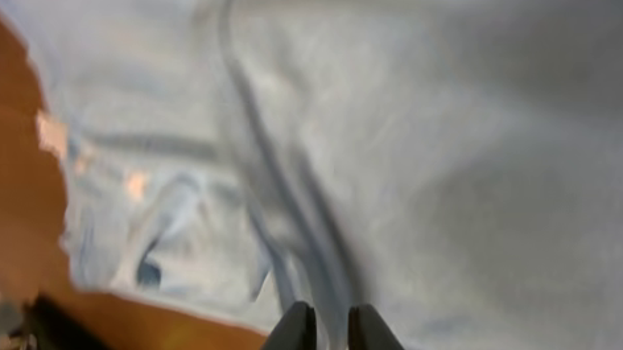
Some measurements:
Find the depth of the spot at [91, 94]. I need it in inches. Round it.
11 inches.
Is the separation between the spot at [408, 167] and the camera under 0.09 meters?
No
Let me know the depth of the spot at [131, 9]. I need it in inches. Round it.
It's 9 inches away.
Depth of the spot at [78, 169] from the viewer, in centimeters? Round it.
Roughly 32 centimeters from the viewpoint.
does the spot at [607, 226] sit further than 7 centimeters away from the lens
Yes
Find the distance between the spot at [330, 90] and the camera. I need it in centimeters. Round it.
It's about 18 centimeters away.
